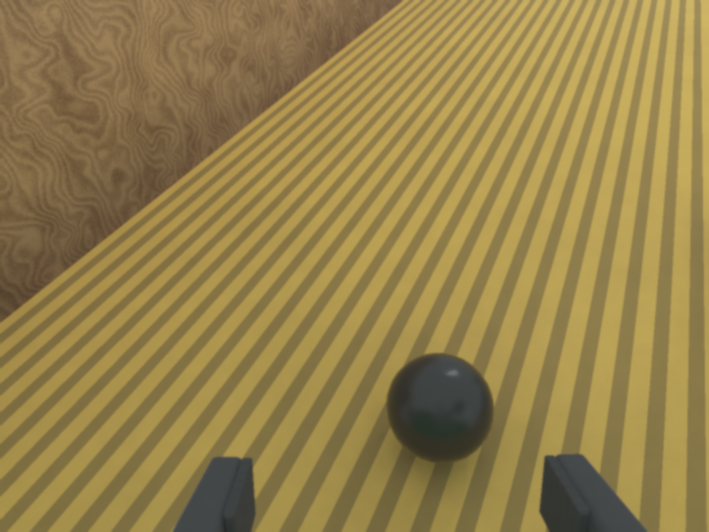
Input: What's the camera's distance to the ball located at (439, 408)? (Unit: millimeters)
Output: 193
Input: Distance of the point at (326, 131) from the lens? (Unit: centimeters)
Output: 44.6
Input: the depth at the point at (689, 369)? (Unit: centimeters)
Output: 24.5
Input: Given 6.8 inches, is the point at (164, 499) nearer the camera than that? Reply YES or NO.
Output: NO.
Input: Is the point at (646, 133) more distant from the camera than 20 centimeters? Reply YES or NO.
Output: YES.
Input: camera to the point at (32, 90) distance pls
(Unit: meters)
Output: 0.334
